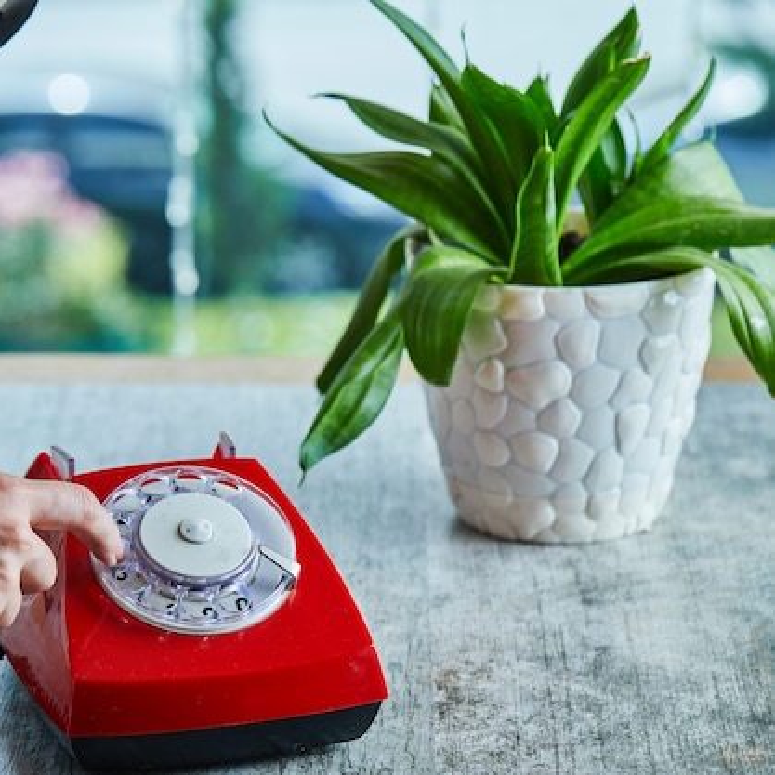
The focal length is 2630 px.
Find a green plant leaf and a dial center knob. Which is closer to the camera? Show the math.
Green plant leaf: at (420, 194), depth ≈ 112.7 cm
Dial center knob: at (196, 536), depth ≈ 99.7 cm
Compare the depths: 99.7 < 112.7
Closer: dial center knob
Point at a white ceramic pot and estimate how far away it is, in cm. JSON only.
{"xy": [571, 407], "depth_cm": 111.2}
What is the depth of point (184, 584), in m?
0.98
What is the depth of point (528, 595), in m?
1.11
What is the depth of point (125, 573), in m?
0.99
